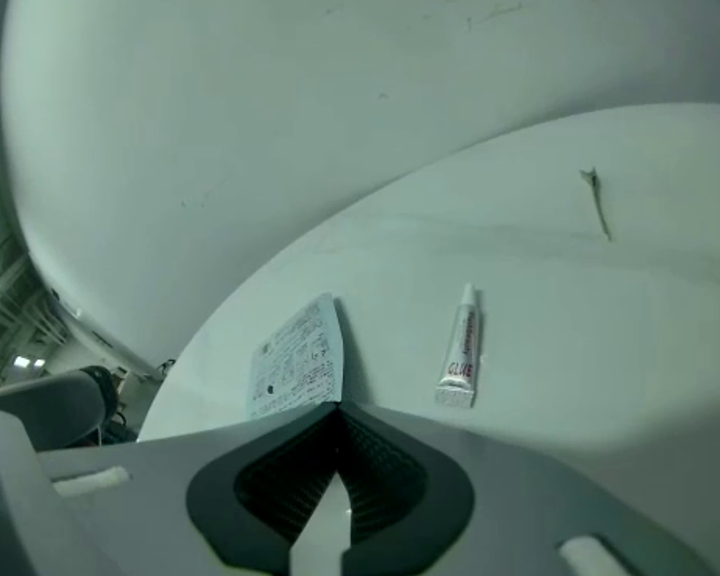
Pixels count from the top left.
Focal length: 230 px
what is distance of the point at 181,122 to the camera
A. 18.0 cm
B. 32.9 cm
B.
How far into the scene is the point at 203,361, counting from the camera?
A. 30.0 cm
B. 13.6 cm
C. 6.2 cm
A.
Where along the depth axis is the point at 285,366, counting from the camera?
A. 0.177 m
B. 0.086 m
A.
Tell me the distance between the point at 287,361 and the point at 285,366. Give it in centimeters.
0.4 cm
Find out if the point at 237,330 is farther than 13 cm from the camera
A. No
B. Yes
B.
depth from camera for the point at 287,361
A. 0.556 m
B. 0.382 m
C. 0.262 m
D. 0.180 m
D.
